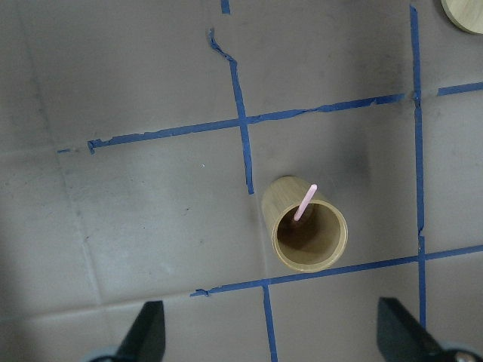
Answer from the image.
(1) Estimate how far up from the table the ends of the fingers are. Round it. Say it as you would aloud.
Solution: Thirty-three centimetres
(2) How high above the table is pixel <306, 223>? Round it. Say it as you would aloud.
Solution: Two centimetres
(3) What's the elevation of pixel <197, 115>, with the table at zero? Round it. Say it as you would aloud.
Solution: Zero centimetres
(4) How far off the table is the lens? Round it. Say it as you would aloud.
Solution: Forty-seven centimetres
